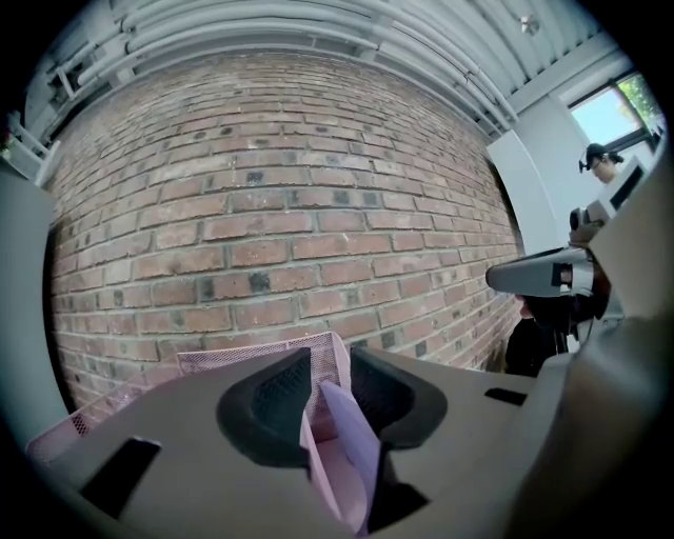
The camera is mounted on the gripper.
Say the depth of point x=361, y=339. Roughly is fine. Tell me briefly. Maybe 33 cm.
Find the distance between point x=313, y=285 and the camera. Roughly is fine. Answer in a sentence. Its depth is about 31 cm.
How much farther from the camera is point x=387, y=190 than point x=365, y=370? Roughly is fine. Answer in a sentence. It's 32 cm deeper.
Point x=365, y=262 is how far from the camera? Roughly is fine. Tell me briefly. Approximately 36 cm.
